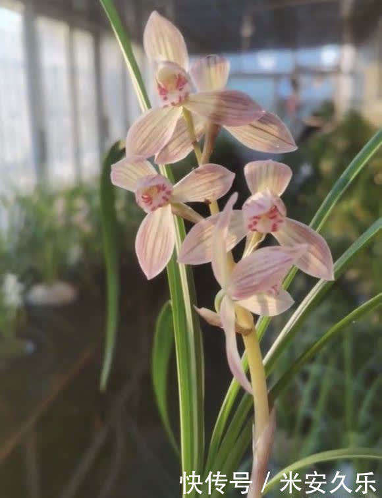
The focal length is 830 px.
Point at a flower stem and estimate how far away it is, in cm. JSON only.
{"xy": [259, 401], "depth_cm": 25.9}
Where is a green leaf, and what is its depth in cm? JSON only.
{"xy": [315, 224], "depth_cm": 27.7}
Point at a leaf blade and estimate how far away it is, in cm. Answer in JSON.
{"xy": [109, 259], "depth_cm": 31.0}
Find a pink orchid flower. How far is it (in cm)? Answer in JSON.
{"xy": [246, 286], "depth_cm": 23.9}
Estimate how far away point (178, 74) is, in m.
0.24
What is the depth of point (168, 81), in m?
0.24
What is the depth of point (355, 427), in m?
0.45
